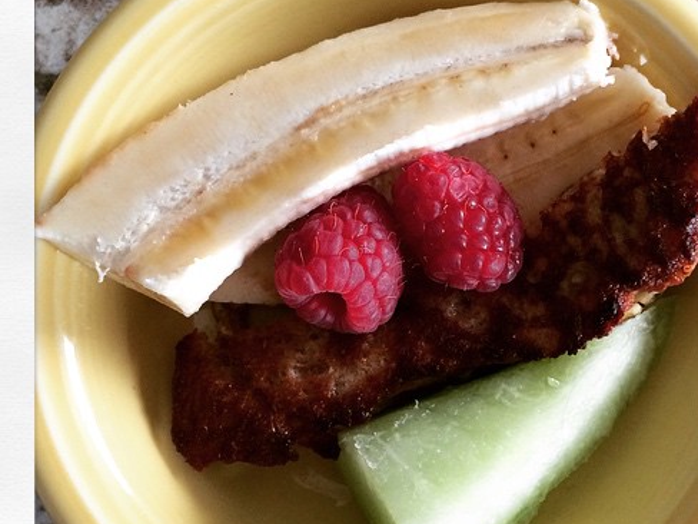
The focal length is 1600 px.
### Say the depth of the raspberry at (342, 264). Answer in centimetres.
26.2 cm

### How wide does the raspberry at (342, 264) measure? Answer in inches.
0.8 in

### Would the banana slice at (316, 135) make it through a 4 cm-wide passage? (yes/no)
Yes

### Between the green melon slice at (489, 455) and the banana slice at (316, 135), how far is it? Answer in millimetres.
62 mm

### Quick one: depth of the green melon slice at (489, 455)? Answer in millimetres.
275 mm

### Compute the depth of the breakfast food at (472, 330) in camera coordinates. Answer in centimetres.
27.8 cm

